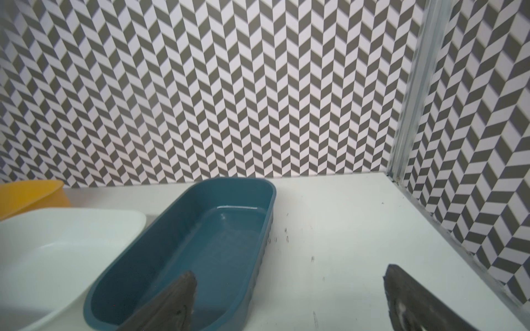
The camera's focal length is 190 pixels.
How far ahead of your fingertips is the blue box near (x=200, y=243), counting only the way the gripper faces?

6.0 inches

In the left-right direction, how far is the blue box near (x=200, y=243) from the fingers?

4.6 inches to the left

